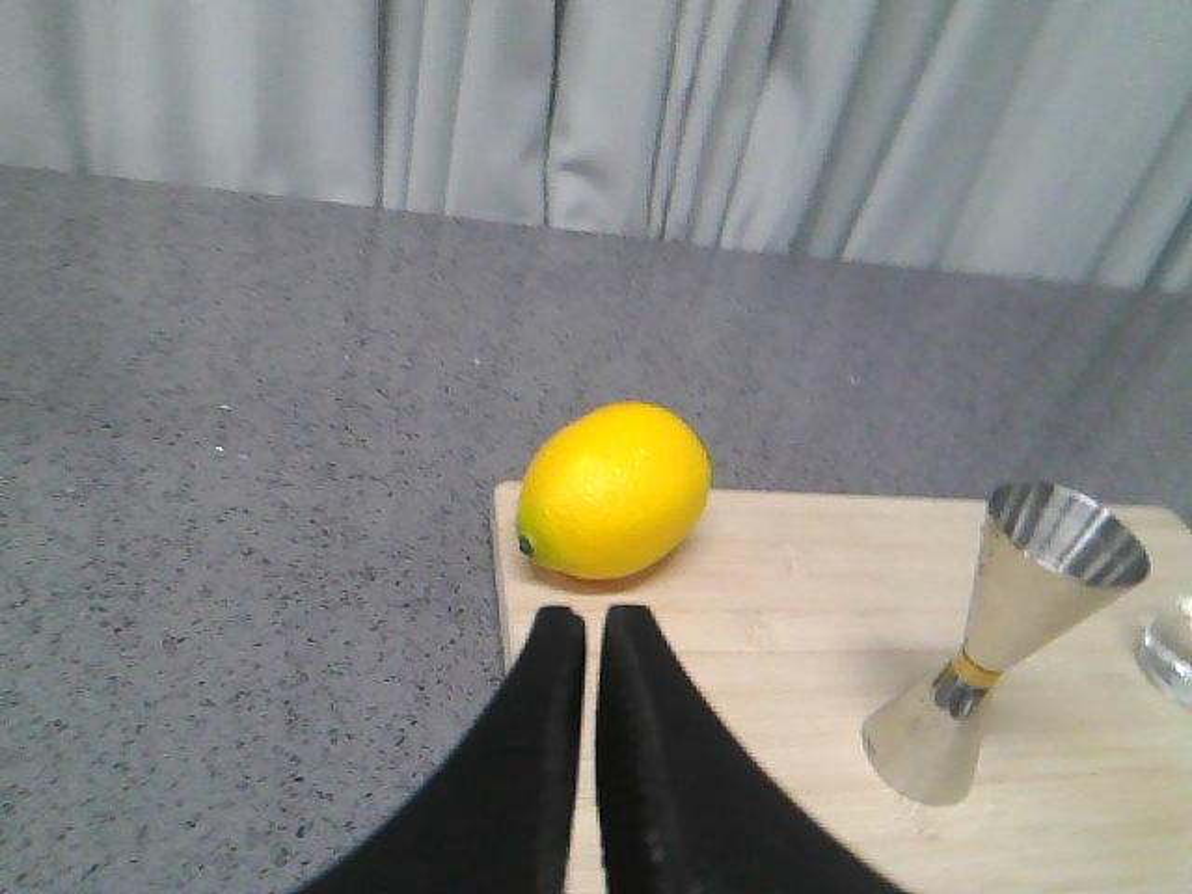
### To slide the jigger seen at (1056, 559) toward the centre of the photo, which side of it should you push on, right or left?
right

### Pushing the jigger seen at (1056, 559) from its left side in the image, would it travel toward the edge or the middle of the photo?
the edge

